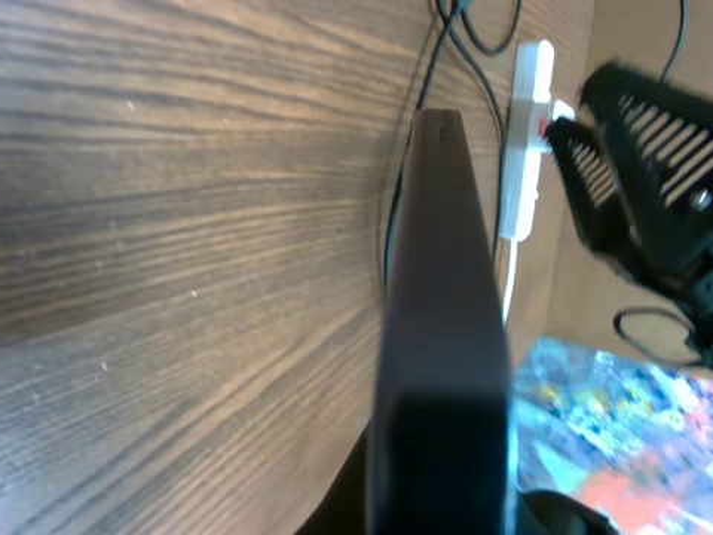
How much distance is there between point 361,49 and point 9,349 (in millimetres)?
214

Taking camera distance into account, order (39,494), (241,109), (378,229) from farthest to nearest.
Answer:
(378,229), (241,109), (39,494)

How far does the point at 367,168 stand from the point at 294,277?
0.085 m

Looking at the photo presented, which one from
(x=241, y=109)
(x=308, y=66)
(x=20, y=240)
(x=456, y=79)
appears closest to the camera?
(x=20, y=240)

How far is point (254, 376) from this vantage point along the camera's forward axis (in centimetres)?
25.0

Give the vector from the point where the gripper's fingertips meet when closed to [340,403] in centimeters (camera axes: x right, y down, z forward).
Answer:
(-1.8, 5.7, 23.1)

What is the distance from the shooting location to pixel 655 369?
2.723 feet

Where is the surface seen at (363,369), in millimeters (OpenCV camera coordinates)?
(6, 72, 342)

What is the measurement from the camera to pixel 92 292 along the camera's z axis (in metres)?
0.174

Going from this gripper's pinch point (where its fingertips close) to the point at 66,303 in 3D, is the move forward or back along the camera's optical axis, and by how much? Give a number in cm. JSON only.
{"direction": "forward", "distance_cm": 7.3}

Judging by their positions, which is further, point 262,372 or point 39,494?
point 262,372

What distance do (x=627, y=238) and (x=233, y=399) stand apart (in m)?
0.231

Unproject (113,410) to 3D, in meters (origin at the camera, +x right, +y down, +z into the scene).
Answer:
(-0.090, 0.054, 0.190)

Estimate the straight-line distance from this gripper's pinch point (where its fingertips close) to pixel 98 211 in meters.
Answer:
0.132

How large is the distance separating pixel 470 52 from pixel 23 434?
0.374 m

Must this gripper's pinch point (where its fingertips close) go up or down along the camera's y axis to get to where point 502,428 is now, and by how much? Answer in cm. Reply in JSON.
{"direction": "up", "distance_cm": 1.7}

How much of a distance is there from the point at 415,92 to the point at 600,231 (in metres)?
0.152

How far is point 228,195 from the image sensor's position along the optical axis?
214 mm

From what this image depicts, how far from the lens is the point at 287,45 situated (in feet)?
0.736

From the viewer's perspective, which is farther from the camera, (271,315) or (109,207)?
(271,315)

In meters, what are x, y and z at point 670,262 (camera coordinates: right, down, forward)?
(0.116, -0.002, 0.166)

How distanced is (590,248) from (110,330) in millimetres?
248

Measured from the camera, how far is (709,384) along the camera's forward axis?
785 millimetres

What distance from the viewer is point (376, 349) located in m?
0.351

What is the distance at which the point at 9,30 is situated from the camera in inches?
5.56

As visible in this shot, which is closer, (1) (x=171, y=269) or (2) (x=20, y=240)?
(2) (x=20, y=240)

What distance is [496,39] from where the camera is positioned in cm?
42.4
